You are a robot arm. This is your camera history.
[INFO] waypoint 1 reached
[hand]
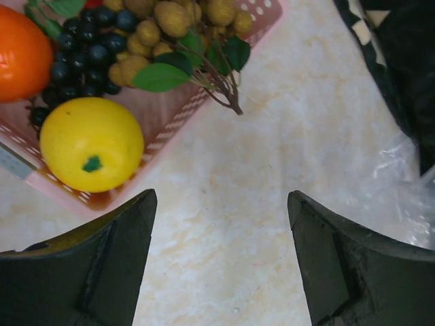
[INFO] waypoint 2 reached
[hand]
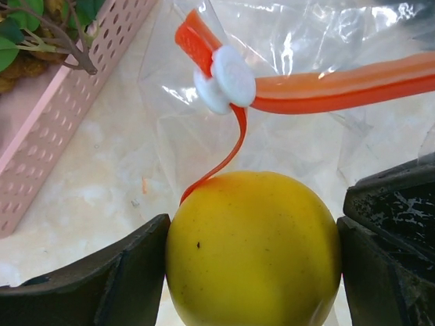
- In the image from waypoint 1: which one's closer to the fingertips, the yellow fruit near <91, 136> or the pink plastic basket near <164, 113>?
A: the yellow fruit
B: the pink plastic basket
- A
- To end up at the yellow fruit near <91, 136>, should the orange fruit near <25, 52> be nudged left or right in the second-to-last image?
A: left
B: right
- B
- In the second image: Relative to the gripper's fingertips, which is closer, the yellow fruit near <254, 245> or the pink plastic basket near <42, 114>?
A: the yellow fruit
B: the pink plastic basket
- A
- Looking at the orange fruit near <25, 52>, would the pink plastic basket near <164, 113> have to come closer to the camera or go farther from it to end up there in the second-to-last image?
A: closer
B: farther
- A
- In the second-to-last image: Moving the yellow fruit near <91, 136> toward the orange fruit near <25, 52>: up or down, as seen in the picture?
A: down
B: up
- B
